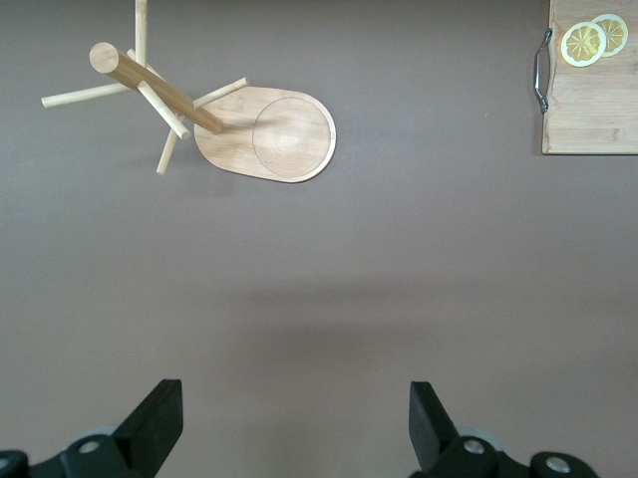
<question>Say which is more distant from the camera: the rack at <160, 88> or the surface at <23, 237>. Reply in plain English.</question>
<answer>That's the surface at <23, 237>.</answer>
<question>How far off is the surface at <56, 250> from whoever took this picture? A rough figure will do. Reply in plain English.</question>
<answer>Around 63 cm.</answer>
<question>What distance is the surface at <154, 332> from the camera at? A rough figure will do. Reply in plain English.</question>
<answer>It's about 64 cm away.</answer>
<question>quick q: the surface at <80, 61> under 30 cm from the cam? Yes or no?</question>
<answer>no</answer>
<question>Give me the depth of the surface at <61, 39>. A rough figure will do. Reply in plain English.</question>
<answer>Looks like 59 cm.</answer>
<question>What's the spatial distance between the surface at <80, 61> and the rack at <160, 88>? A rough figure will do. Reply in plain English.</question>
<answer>I'd say 32 cm.</answer>
